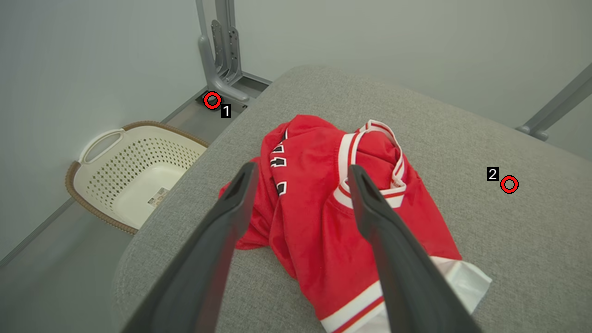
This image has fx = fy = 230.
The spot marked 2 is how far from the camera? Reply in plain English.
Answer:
About 27.2 cm from the camera.
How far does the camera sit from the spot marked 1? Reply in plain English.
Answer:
Approximately 72.2 cm.
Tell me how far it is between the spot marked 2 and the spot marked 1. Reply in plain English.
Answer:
About 73.5 cm apart.
